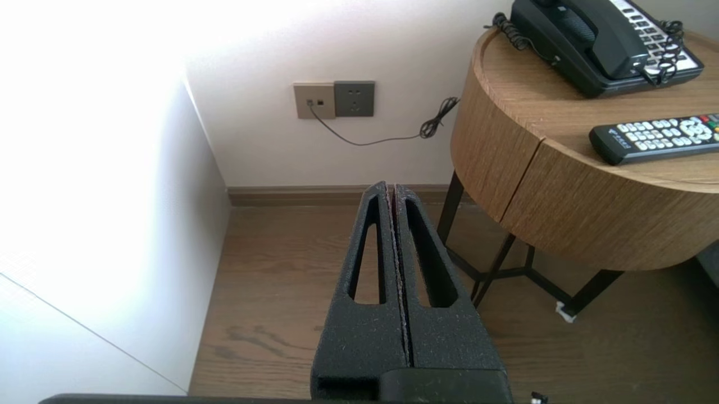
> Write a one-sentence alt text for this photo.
A black gripper points toward the corner of a room with a wooden floor, a wall outlet and a rounded wooden side table.
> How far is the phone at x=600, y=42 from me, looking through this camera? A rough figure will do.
about 42 centimeters
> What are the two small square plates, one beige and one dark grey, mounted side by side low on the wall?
Wall sockets
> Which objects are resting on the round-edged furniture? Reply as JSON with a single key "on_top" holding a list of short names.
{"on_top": ["telephone", "remote control"]}
